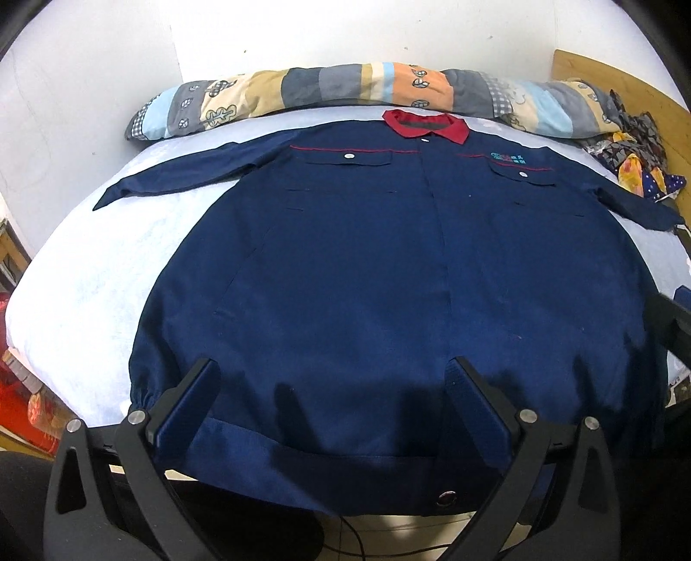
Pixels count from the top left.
Query: camera to the spot at column 239, row 266 distance pls
Result: 0.213 meters
Query: Is it the case that the long patchwork bolster at column 367, row 86 is closer to the camera than the spot at column 536, row 368? Yes or no?
Result: no
Query: Does this frame include the red collar? Yes or no?
Result: yes
Query: Where in the image do you see the large navy work jacket, and how far from the camera (in m)?
Result: column 389, row 267, 0.202 meters
